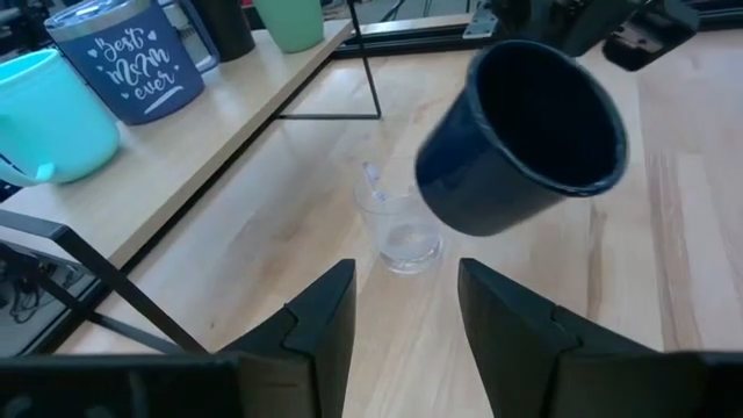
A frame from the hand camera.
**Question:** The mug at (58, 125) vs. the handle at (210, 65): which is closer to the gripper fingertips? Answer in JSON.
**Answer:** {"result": "mug"}

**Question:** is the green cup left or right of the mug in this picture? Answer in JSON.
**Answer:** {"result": "right"}

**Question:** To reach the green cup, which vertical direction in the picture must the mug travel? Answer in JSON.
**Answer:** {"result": "up"}

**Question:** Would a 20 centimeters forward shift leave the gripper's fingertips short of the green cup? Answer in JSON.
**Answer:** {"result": true}

